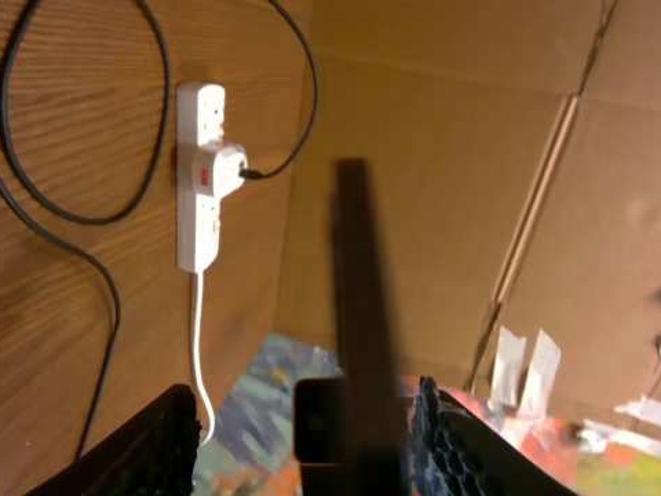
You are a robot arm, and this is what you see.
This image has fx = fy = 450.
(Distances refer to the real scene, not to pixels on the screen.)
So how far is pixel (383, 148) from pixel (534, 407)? about 61.6 centimeters
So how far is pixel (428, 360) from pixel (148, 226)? about 69.6 centimeters
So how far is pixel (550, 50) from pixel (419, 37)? about 20.0 centimeters
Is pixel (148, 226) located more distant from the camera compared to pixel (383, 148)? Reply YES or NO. NO
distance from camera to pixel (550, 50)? about 69.7 centimeters
